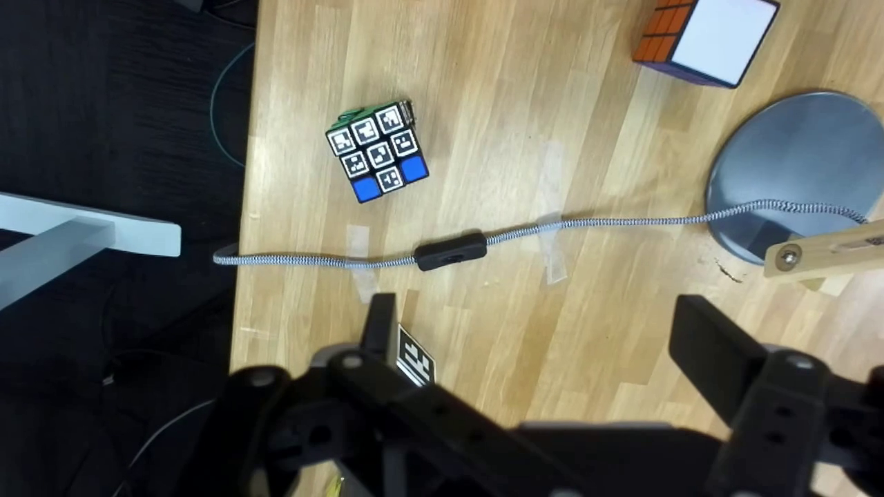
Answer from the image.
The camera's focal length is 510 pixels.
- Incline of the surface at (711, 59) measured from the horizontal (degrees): 1
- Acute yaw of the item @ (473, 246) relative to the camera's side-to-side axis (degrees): 13
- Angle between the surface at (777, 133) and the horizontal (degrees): 1
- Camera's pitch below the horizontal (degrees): 69
